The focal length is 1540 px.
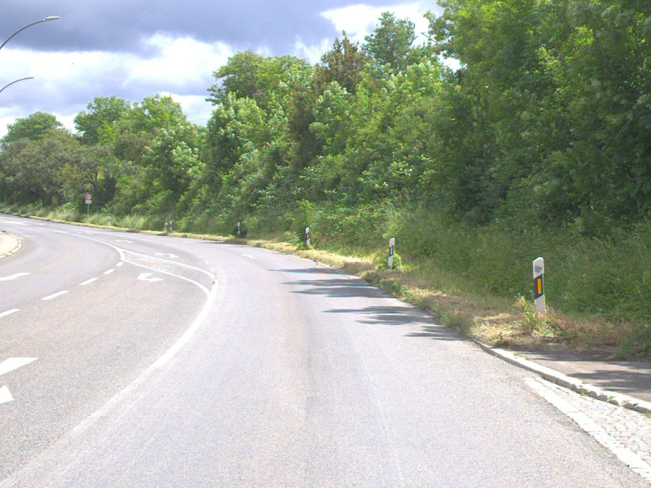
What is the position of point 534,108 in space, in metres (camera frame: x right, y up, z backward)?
(3.73, 2.40, -27.35)

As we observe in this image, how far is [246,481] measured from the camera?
29.3 feet

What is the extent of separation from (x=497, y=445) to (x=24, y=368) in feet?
20.7

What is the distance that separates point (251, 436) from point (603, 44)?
1579cm

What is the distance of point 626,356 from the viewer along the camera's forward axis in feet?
53.9

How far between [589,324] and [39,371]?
6.80 meters

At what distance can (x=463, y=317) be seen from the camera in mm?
21527

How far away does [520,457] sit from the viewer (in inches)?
391

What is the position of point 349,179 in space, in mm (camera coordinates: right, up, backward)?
(1084, 2854, -68788)

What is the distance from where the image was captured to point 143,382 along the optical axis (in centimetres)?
1411

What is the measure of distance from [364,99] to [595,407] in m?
59.7

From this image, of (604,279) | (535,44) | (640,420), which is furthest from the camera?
(535,44)

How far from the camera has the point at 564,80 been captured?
3193cm

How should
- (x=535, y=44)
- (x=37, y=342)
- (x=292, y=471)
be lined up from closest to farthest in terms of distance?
(x=292, y=471) < (x=37, y=342) < (x=535, y=44)

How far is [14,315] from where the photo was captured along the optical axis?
75.2 ft

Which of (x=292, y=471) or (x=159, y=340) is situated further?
(x=159, y=340)

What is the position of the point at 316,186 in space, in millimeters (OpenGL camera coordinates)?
(-424, 2778, -75314)

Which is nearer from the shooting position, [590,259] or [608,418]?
[608,418]

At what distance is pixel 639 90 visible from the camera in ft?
82.6

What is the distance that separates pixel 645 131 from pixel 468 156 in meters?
12.5

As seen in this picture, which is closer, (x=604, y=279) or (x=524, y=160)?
(x=604, y=279)

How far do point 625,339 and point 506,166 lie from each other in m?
18.5

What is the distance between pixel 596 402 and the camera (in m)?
13.1
